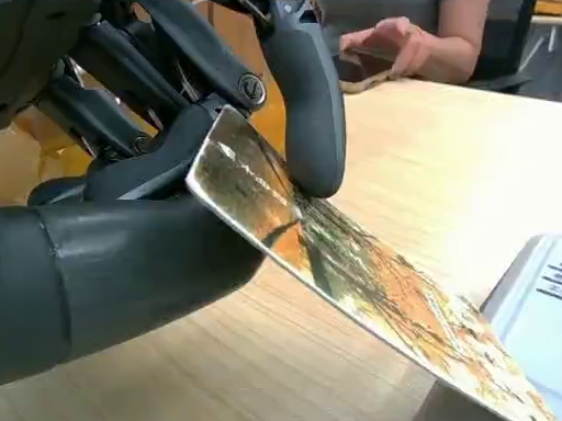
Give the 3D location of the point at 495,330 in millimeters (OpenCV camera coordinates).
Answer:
(56, 31, 121)

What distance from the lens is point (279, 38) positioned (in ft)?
0.427

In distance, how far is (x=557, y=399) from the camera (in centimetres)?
10.2

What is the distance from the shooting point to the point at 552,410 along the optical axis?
9.9 centimetres

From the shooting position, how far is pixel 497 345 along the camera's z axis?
0.114 metres

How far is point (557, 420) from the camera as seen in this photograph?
96mm

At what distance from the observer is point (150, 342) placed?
6.08 inches

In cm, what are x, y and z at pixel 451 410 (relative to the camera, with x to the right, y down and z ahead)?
(3.6, 4.2, 9.9)

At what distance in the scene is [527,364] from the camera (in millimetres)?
111

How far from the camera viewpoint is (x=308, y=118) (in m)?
0.129

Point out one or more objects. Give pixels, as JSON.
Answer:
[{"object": "card", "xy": [362, 273]}]
